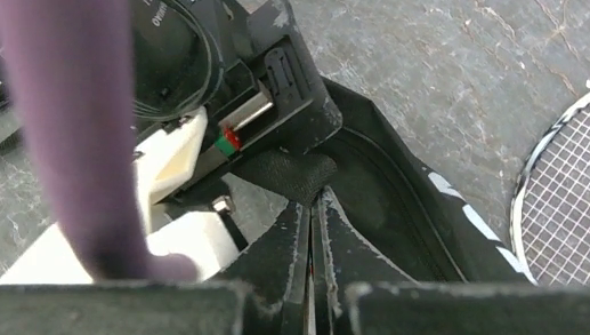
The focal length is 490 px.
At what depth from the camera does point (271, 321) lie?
0.147ft

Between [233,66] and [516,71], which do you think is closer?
[233,66]

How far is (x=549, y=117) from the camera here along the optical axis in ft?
1.247

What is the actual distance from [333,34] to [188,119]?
276mm

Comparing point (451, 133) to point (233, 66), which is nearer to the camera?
point (233, 66)

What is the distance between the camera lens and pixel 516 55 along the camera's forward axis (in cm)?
40.0

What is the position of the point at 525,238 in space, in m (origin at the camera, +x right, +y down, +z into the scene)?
(0.165, 0.051, 0.349)

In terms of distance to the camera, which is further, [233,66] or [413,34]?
[413,34]

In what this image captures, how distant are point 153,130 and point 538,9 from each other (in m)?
0.376

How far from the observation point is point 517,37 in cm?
40.6

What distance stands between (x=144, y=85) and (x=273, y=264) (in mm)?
103

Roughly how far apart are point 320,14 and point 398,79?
0.306 ft

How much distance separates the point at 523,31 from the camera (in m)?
0.407

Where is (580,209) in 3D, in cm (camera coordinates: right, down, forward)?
(20.9, 3.1, 35.2)

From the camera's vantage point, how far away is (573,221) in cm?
35.0

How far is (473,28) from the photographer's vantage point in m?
0.412

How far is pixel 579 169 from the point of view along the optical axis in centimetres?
36.1

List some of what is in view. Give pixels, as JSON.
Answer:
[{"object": "black racket bag", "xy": [406, 194]}]
